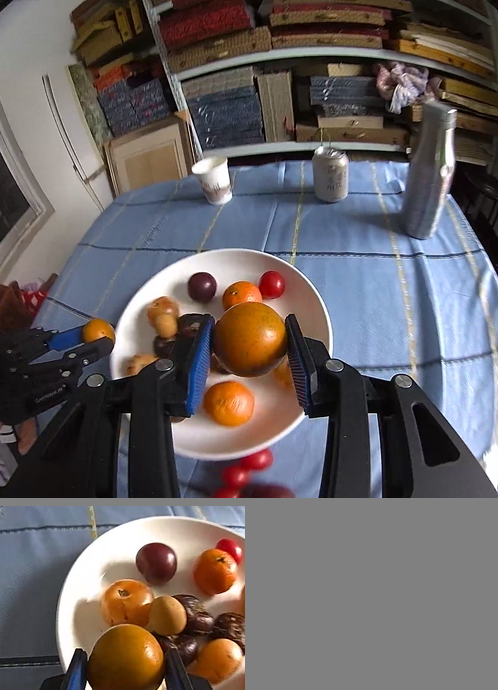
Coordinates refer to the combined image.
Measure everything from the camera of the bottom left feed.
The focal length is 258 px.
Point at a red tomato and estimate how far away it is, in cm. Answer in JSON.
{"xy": [229, 548], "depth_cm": 25.6}
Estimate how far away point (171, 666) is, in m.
0.106
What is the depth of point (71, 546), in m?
0.278
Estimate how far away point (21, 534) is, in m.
0.280
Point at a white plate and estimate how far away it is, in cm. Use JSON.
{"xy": [83, 585], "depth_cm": 21.3}
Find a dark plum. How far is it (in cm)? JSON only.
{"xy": [156, 563], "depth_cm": 22.6}
